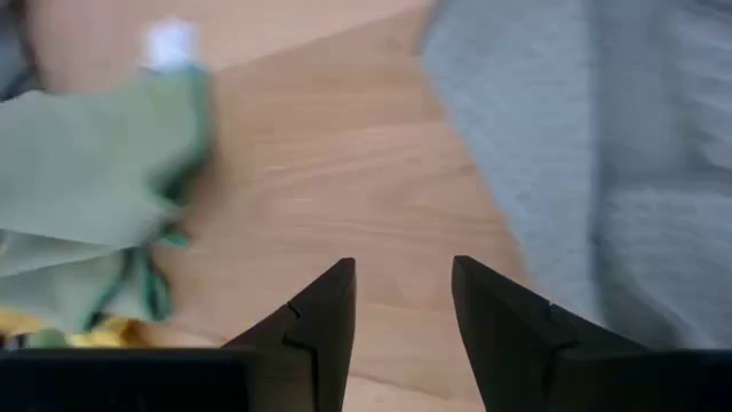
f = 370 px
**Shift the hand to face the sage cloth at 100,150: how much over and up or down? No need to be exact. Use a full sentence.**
Before approaching the sage cloth at 100,150, the arm must first move 199 millimetres left and 3 millimetres up.

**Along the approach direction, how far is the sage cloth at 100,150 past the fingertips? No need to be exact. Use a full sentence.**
Projected onto the approach axis, the distance from the fingertips to the sage cloth at 100,150 comes to 161 millimetres.

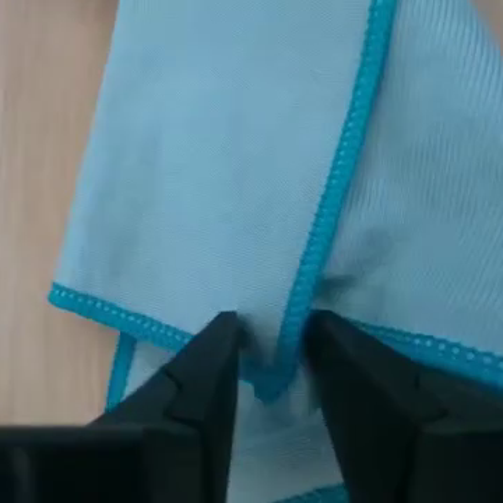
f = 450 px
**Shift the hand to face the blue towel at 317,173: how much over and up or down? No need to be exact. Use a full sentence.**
Before approaching the blue towel at 317,173, the arm must first move 10 millimetres right and 36 millimetres up.

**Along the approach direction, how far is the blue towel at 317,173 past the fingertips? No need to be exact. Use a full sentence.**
Projected onto the approach axis, the distance from the fingertips to the blue towel at 317,173 comes to 15 millimetres.

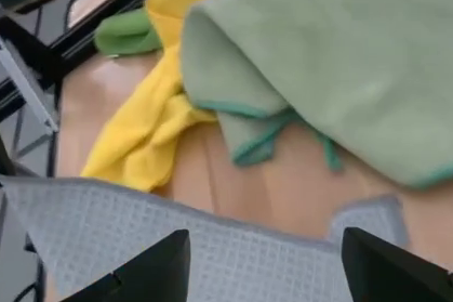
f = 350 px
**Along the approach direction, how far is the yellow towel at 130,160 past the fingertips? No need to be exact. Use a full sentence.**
Projected onto the approach axis, the distance from the fingertips to the yellow towel at 130,160 comes to 261 millimetres.

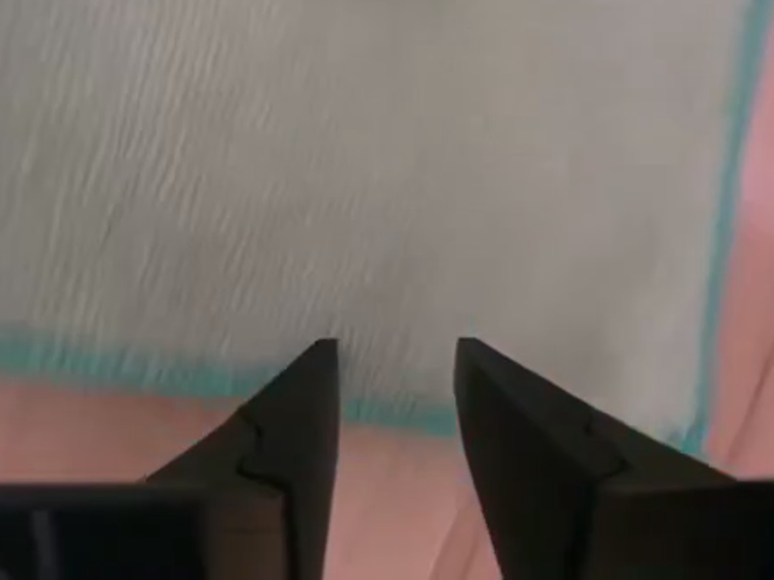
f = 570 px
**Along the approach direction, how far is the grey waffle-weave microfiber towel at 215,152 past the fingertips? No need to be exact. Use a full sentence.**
Projected onto the approach axis, the distance from the fingertips to the grey waffle-weave microfiber towel at 215,152 comes to 17 millimetres.

